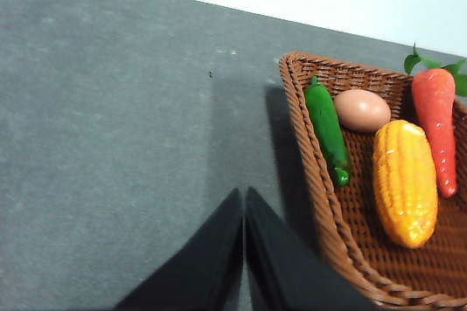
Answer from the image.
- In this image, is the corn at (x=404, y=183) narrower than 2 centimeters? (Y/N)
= N
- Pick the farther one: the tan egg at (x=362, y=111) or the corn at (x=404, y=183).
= tan egg
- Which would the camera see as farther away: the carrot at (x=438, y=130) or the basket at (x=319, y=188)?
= carrot
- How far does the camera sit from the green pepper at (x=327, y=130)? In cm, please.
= 35.8
